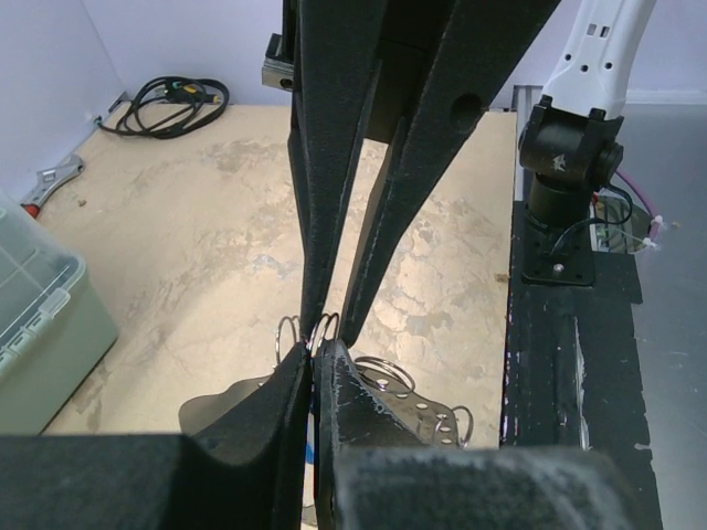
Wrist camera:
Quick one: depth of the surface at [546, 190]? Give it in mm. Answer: I'd say 488 mm.
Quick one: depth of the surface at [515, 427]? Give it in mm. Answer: I'd say 400 mm.
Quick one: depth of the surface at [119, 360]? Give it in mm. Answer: I'd say 491 mm.
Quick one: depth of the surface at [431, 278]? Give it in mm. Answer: I'd say 519 mm.
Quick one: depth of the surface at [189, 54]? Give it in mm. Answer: I'd say 841 mm.
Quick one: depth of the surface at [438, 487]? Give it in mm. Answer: I'd say 33 mm.
